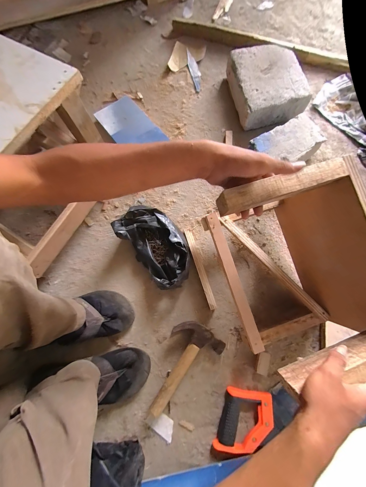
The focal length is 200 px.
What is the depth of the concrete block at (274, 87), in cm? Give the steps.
Endpoints: (256, 45), (279, 124)
Actual size: about 26.4 cm
Size in pixels = sqrt((279 - 256)^2 + (124 - 45)^2) = 82 px
Distance from the camera = focal length * actual size / size in pixels = 200 * 26.4 / 82 = 64.4 cm
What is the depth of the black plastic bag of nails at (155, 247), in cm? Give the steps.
Endpoints: (128, 208), (186, 279)
Actual size: about 24.0 cm
Size in pixels = sqrt((186 - 128)^2 + (279 - 208)^2) = 92 px
Distance from the camera = focal length * actual size / size in pixels = 200 * 24.0 / 92 = 52.2 cm
